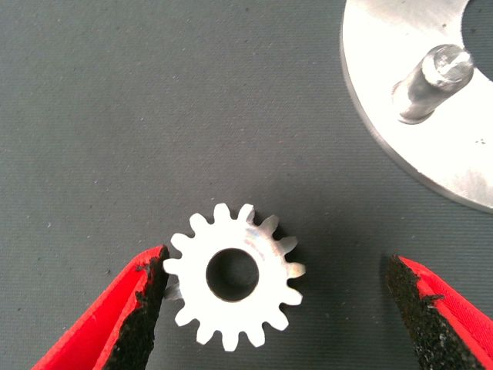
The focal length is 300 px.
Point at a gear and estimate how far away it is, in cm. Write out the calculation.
Location: (232, 317)
Edges: (178, 281), (304, 271)
Size in pixels = sqrt((304 - 178)^2 + (281 - 271)^2) = 126 px
Actual size: about 3.6 cm
Distance from the camera = focal length * actual size / size in pixels = 300 * 3.6 / 126 = 8.6 cm
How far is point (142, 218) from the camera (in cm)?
11.2
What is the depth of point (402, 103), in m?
0.100
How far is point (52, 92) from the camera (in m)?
0.121
